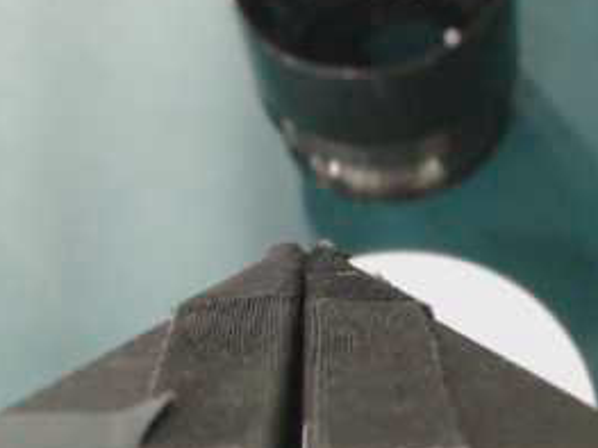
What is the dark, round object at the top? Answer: It looks like an open cup or similar container.
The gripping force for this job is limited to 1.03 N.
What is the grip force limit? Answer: 1.03 N
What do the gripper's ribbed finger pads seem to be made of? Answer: They seem to be made of a rubbery or fabric-like material.
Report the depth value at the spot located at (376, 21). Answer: The z-distance from the camera to the spot located at (376, 21) is 41.8 cm.
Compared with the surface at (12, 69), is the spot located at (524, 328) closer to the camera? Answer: Yes
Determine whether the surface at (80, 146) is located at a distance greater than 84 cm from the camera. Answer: No
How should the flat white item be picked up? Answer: Grip it gently by its edge.
